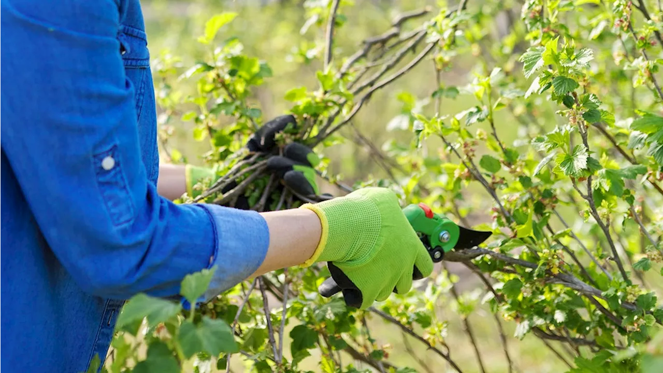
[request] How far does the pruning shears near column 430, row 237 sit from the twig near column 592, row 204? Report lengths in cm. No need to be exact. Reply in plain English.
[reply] That's roughly 18 centimetres.
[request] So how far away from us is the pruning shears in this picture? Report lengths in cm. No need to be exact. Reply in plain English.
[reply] Approximately 117 centimetres.
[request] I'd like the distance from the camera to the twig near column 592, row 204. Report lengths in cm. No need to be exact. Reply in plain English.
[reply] I'd say 113 centimetres.
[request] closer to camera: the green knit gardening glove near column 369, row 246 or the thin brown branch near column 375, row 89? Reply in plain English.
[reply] The closer one is the green knit gardening glove.
